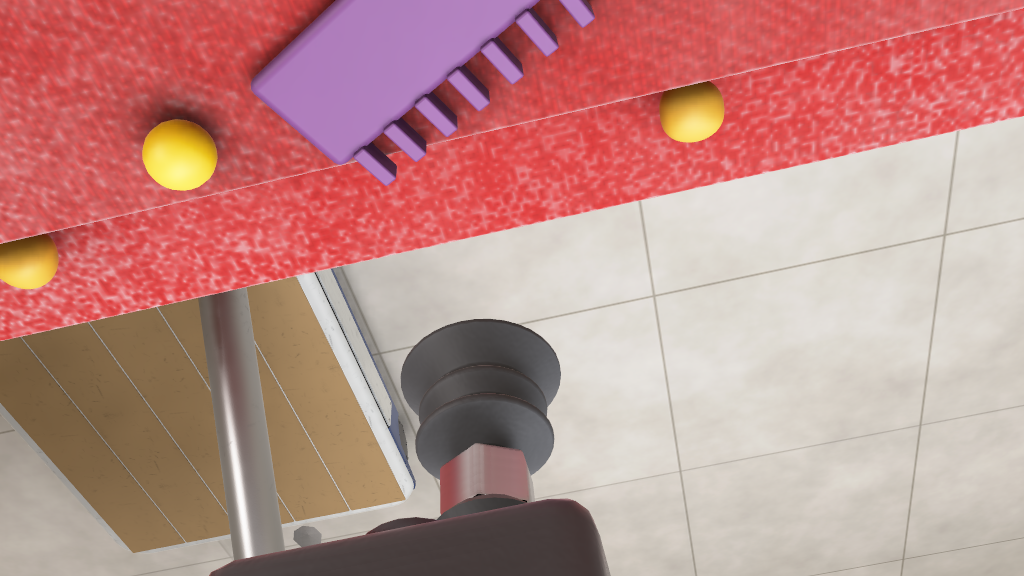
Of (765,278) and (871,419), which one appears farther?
(871,419)

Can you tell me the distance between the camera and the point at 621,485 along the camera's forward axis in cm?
165.7

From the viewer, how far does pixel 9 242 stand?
38.9 centimetres

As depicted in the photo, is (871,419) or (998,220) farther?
(871,419)

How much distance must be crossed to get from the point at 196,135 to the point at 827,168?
1083 mm

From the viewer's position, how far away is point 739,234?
129.3 centimetres

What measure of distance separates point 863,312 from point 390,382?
0.79m

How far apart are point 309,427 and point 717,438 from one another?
2.448 ft

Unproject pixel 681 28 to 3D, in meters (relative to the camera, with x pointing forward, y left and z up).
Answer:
(0.313, -0.061, 0.094)

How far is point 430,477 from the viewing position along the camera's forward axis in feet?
5.26

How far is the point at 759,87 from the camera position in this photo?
15.60 inches

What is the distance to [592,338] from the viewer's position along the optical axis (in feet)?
4.62

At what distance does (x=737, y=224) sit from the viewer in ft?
4.20

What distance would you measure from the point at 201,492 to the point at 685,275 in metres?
0.83

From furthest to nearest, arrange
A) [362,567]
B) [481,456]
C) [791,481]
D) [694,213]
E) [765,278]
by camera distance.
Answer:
[791,481], [765,278], [694,213], [481,456], [362,567]

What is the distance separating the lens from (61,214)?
34.5cm

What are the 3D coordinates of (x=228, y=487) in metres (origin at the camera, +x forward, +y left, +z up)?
(0.893, 0.293, -0.206)

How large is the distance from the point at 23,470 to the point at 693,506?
1240 mm

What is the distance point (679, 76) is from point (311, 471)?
115.6cm

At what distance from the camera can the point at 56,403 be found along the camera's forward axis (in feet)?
4.02

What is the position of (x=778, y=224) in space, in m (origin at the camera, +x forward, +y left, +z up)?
(1.286, -0.397, 0.095)

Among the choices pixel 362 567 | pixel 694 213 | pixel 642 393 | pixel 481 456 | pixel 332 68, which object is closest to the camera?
pixel 362 567

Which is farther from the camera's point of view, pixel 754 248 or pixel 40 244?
pixel 754 248
